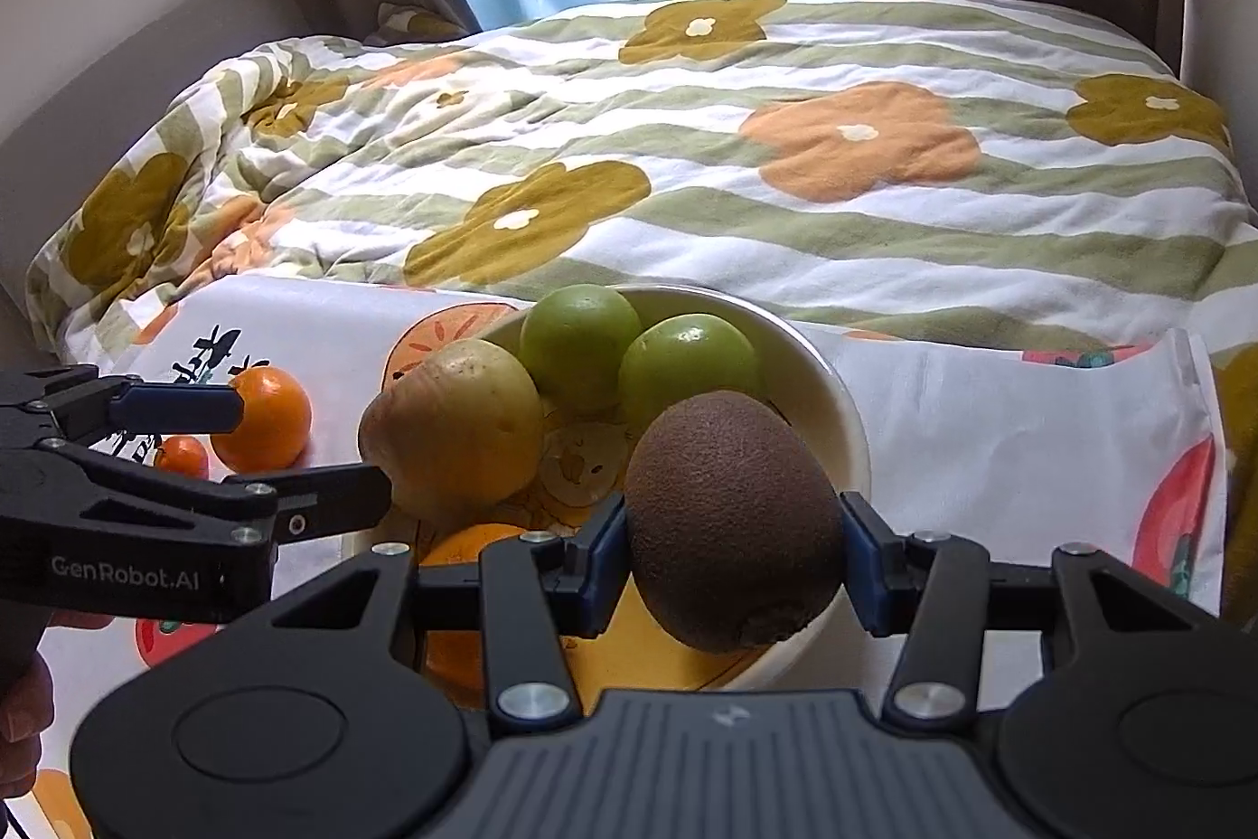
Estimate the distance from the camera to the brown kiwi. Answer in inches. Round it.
5 inches
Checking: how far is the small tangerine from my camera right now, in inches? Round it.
11 inches
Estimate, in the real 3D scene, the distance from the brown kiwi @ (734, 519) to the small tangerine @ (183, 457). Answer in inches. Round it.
14 inches
